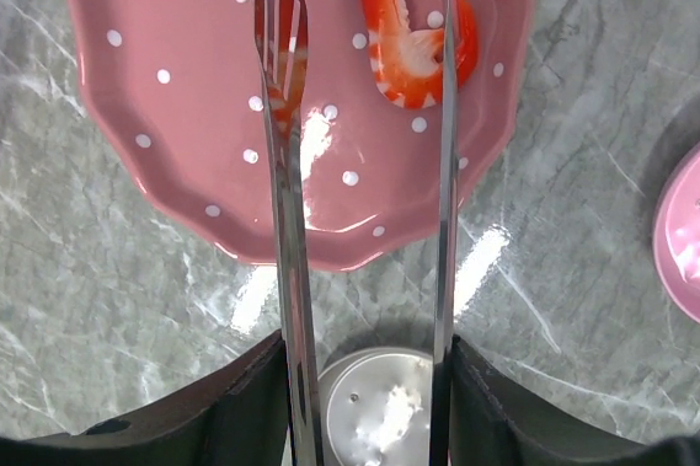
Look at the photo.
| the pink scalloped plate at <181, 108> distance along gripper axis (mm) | 126 |
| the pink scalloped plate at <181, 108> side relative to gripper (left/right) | left |
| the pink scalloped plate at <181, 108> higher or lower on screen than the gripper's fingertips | higher |
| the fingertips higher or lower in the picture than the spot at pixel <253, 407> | higher |
